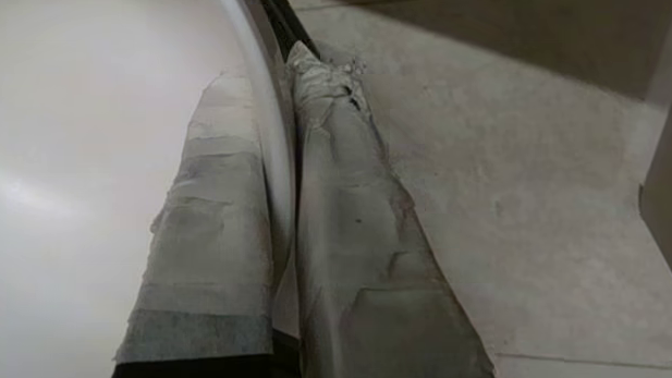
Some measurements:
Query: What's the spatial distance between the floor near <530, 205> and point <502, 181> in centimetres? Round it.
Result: about 3 cm
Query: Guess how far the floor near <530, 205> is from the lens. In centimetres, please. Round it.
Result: about 67 cm
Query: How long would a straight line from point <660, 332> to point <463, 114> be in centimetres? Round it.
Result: about 25 cm
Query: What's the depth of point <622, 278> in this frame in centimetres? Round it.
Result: about 67 cm
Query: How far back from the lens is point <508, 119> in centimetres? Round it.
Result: about 65 cm
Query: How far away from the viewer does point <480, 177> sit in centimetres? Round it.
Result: about 67 cm
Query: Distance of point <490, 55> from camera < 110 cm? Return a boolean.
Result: true
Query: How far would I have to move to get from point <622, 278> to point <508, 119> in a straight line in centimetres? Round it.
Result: about 17 cm
